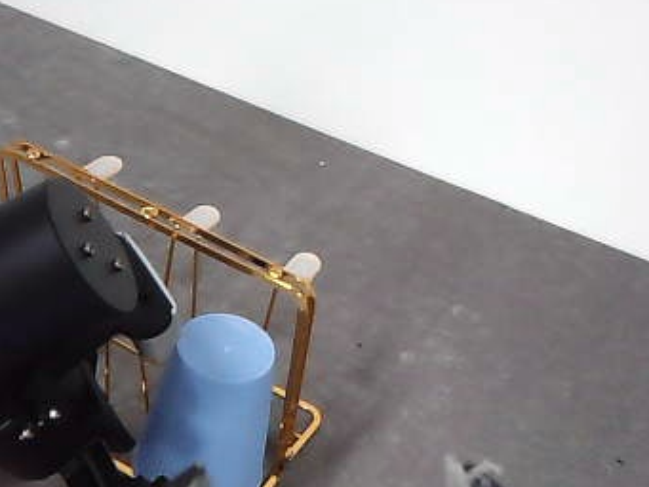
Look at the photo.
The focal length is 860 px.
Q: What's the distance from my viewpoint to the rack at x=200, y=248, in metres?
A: 0.500
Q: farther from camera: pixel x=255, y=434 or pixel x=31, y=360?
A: pixel x=255, y=434
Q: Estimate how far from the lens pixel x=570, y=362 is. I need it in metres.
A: 0.720
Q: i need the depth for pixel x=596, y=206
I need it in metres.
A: 0.855
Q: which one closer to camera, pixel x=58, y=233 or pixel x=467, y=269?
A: pixel x=58, y=233
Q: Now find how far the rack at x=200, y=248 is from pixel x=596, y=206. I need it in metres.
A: 0.495
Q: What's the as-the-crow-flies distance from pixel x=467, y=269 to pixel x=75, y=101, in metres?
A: 0.434
